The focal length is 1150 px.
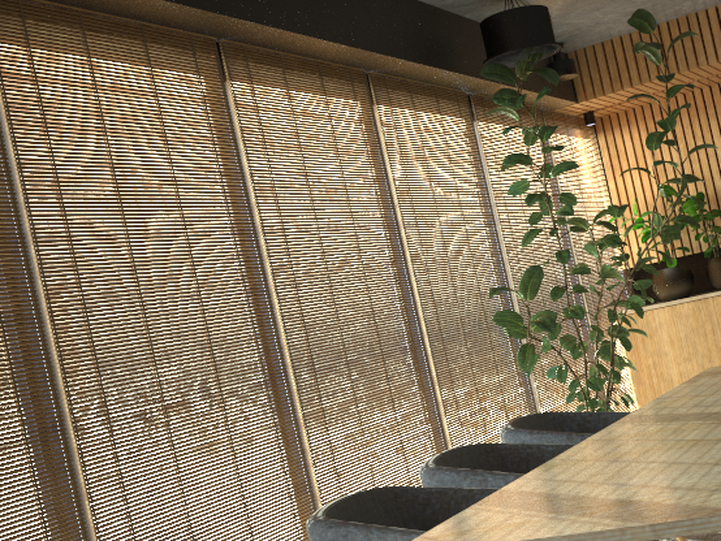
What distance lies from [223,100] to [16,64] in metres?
1.27

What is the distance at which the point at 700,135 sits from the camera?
1016cm

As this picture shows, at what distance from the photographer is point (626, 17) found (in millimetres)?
8739

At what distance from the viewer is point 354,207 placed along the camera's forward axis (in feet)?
21.1

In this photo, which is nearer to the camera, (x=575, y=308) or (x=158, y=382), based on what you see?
(x=158, y=382)

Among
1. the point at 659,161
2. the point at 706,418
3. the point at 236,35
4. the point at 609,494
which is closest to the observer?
the point at 609,494

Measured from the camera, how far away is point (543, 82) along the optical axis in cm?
891

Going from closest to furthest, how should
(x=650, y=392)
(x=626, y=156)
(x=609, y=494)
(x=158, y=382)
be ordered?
1. (x=609, y=494)
2. (x=158, y=382)
3. (x=650, y=392)
4. (x=626, y=156)

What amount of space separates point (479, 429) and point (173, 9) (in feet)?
11.0

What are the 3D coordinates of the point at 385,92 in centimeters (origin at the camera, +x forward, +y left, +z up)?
(707, -16, 108)

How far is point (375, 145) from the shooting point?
682cm

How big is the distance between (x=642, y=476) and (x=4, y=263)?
7.66 feet

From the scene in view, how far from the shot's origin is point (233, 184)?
5.49 metres

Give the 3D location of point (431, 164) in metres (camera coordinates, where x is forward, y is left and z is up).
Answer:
(7.41, -0.46, 0.68)

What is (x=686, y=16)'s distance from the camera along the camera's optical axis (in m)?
9.10

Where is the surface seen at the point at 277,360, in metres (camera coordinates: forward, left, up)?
(5.49, 0.39, -0.43)

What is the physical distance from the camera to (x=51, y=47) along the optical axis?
15.2ft

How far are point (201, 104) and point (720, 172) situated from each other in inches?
243

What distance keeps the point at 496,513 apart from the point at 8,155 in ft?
7.45

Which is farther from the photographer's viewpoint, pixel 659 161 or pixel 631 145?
pixel 631 145

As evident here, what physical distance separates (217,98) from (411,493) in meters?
2.17

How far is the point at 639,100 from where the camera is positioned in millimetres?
10100

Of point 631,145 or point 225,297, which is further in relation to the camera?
point 631,145
